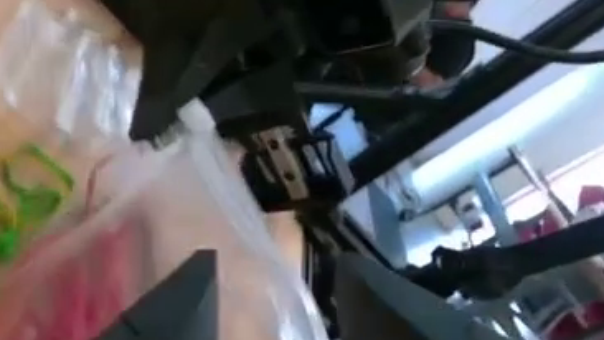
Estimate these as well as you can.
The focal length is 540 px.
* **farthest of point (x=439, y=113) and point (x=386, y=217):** Point (x=386, y=217).
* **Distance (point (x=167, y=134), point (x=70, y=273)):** 21.9 centimeters.
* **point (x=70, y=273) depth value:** 35.9 centimeters.
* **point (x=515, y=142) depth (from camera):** 410.1 centimeters.
